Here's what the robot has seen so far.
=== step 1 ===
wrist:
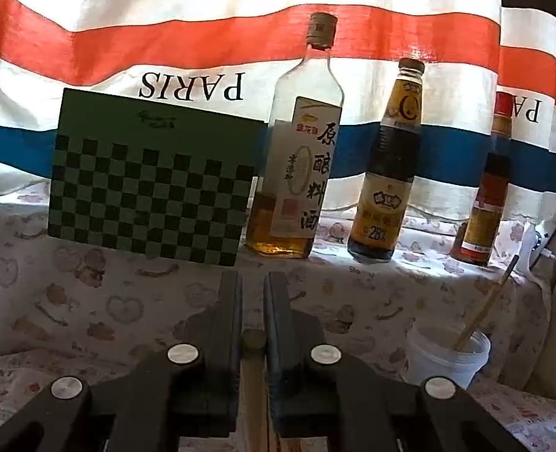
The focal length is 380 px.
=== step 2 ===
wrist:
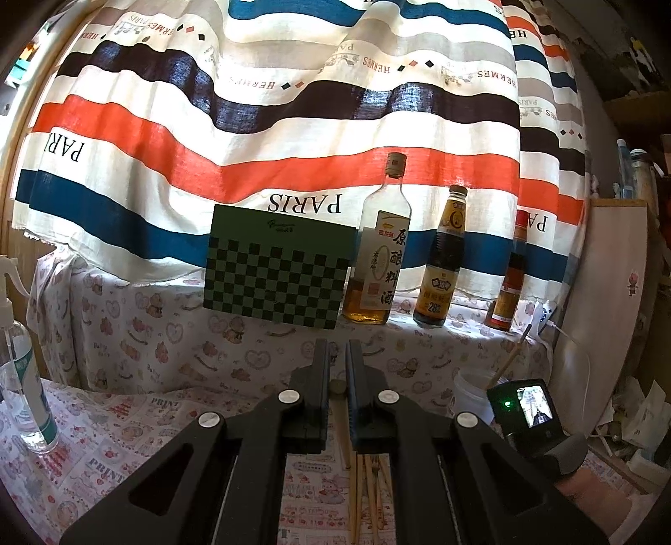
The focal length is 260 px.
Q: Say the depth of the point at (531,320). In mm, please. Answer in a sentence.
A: The camera sees the point at (531,320) at a depth of 452 millimetres.
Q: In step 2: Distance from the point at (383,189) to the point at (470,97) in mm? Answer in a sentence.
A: The distance separating the point at (470,97) and the point at (383,189) is roughly 277 millimetres.
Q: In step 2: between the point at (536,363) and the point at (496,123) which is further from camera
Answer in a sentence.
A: Of the pair the point at (536,363) and the point at (496,123), the one farther out is the point at (536,363).
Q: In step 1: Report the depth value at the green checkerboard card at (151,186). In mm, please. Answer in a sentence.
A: The photo places the green checkerboard card at (151,186) at a depth of 295 millimetres.
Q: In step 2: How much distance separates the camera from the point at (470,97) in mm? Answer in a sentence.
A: From where the picture was taken, the point at (470,97) is about 338 millimetres away.
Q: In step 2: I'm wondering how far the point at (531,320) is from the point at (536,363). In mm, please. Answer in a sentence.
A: The vector from the point at (536,363) to the point at (531,320) has a length of 99 millimetres.
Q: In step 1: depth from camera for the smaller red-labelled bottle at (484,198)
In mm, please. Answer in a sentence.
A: The smaller red-labelled bottle at (484,198) sits 475 millimetres from the camera.
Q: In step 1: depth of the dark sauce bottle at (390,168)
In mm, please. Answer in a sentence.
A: The range from the camera to the dark sauce bottle at (390,168) is 415 millimetres.
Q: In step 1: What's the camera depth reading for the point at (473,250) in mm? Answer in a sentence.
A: Judging by eye, the point at (473,250) is 487 millimetres from the camera.
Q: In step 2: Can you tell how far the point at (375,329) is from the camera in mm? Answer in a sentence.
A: Seen from the camera, the point at (375,329) lies at a depth of 359 millimetres.
